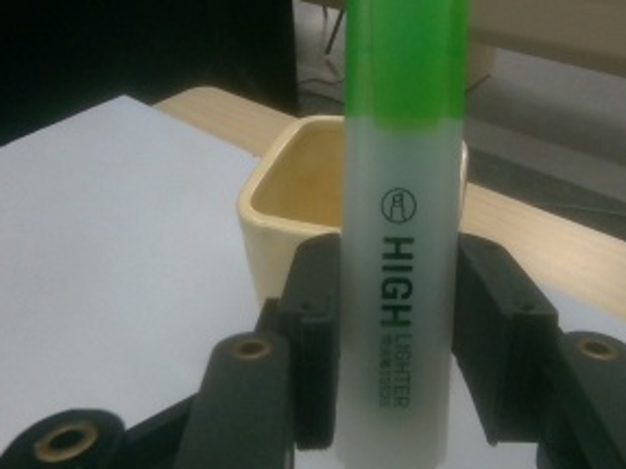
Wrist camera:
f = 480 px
1. Give a pixel on a highlighter, and its distance along the optical axis in centimetres.
404,249, 8.8 centimetres
